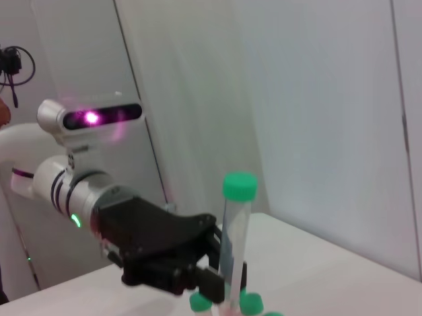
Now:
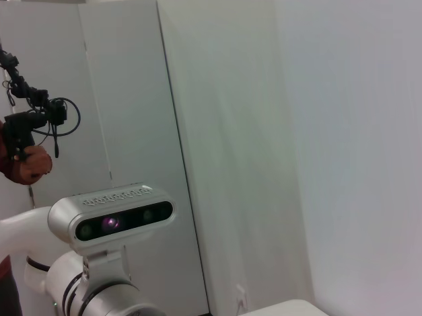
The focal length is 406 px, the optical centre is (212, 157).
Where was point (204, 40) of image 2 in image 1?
out of view
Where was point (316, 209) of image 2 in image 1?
[266, 131]
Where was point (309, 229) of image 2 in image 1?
[262, 150]
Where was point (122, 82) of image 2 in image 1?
[72, 32]
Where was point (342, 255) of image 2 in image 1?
[289, 167]
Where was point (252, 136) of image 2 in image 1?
[207, 78]
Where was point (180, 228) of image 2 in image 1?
[144, 176]
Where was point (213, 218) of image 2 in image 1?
[176, 162]
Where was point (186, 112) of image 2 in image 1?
[141, 60]
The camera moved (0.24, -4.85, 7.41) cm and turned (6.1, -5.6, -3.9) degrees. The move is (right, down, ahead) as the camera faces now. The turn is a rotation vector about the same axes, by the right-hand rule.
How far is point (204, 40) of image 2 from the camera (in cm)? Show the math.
Same point in image 1: out of view, so can't triangulate
Depth ≈ 148.5 cm
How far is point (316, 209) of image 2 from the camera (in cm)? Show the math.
Same point in image 1: (266, 131)
Lens distortion: small
With the camera's turn undone = (266, 131) rotated by (-6.1, 5.6, 3.9) degrees = (307, 179)
Shift in y = 179 - 209 = -30 px
Pixels from centre = 179 - 157 = 22 px
Depth = (focal length * move down - pixels from centre * move ahead) / shift = (406 * (-4.85) - 22 * 7.41) / (-30) = (-1969.1 - 163.02) / (-30) = -2132.12 / (-30) = 71.1 cm
